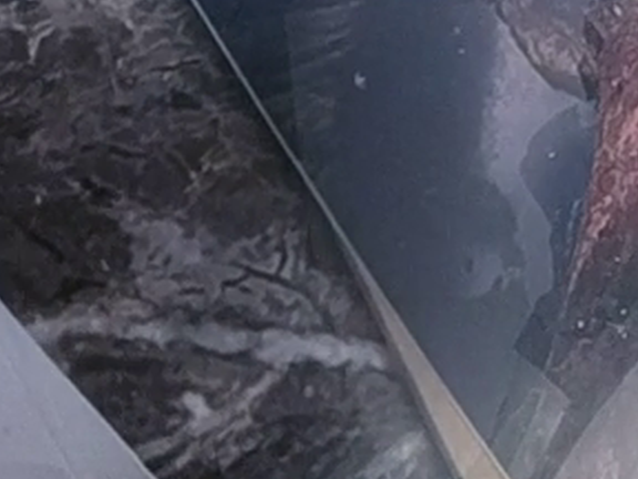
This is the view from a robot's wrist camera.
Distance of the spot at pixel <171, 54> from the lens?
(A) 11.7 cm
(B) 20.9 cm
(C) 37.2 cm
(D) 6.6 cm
(A) 11.7 cm

